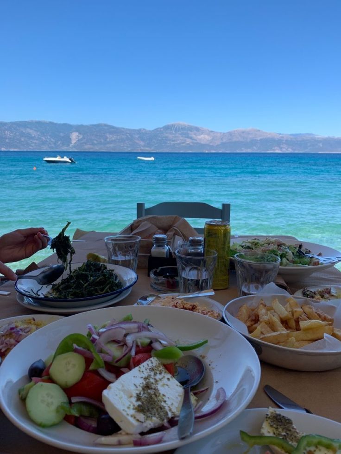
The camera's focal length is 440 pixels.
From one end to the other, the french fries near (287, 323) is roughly 162 mm.
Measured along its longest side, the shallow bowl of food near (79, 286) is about 238 mm.
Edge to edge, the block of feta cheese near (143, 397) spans 85 mm.
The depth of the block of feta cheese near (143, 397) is 499 mm.
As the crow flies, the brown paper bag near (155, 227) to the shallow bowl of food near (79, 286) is 390 mm.
